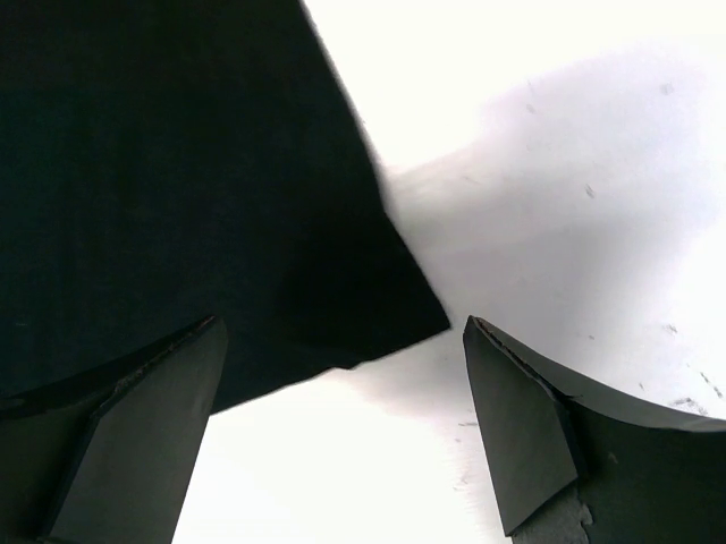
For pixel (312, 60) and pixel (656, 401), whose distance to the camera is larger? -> pixel (656, 401)
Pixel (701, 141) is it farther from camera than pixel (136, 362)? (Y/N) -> Y
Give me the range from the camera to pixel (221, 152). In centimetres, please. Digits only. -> 16.6
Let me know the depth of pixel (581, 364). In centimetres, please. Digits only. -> 18.2
